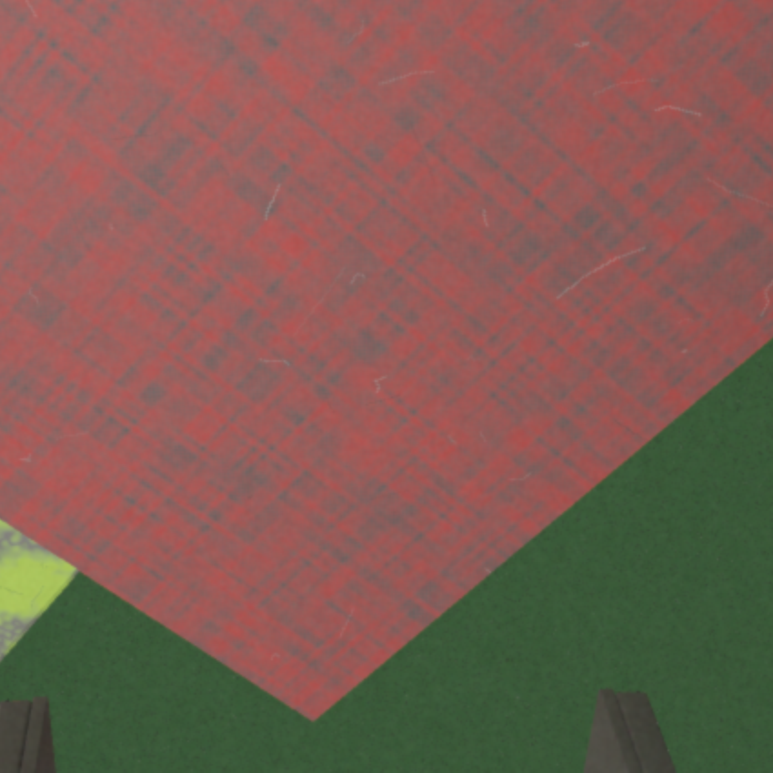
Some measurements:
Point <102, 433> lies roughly 23.9 cm from the fingertips.
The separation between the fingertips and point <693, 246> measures 24.1 cm.
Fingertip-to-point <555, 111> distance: 22.3 cm.
